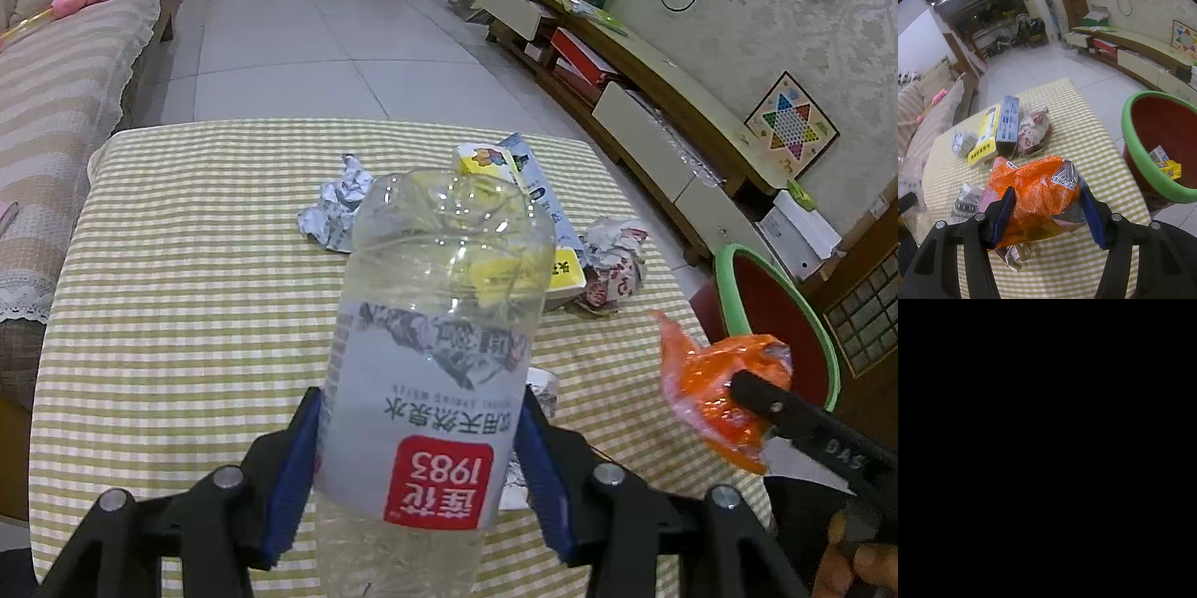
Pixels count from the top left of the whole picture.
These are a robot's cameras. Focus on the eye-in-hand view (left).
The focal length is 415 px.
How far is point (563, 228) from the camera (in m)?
0.27
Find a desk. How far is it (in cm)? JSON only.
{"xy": [188, 286], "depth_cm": 24.3}
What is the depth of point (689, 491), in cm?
23.5
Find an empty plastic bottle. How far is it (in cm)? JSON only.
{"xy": [424, 381], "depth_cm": 8.9}
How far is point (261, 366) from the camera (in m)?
0.23
